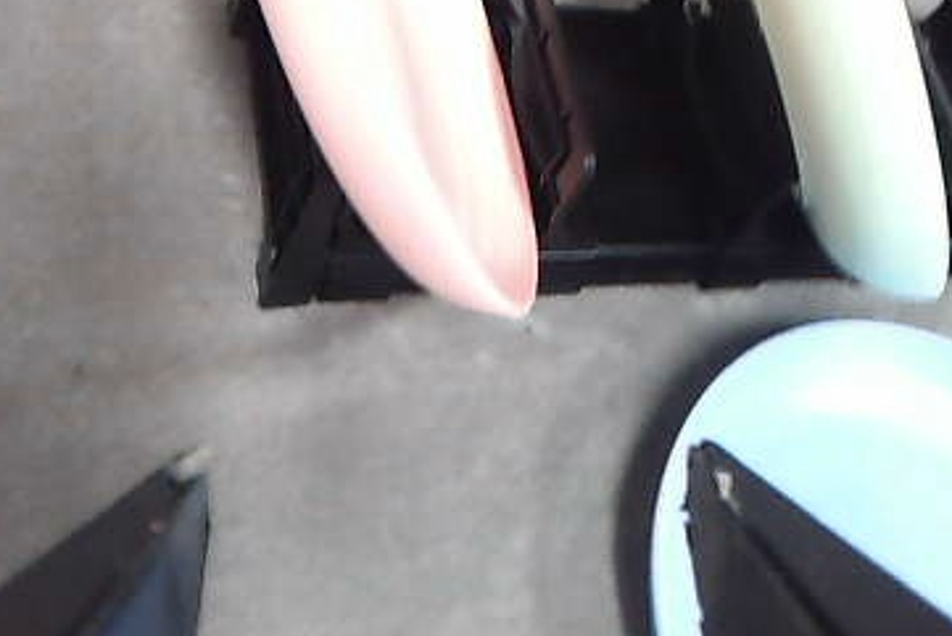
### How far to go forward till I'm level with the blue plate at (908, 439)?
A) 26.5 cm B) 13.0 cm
A)

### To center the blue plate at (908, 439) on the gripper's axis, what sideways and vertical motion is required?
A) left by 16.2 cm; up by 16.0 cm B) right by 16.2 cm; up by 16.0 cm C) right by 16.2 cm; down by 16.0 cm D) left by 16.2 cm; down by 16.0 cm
C)

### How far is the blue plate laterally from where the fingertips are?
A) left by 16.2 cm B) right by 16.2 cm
B)

